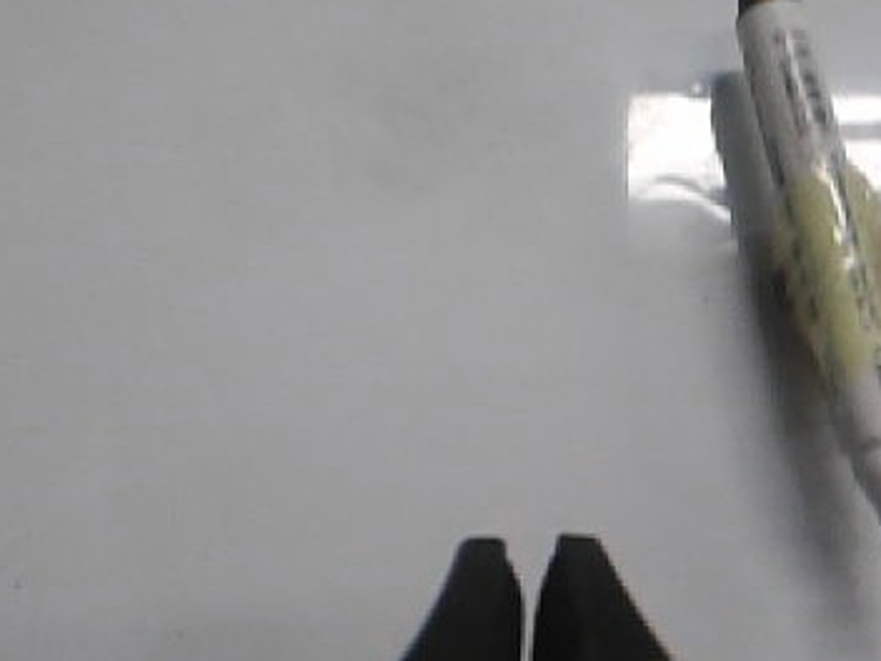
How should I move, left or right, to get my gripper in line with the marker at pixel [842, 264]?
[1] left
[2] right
[2]

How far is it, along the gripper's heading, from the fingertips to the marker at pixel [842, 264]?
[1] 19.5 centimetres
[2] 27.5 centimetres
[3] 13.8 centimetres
[3]

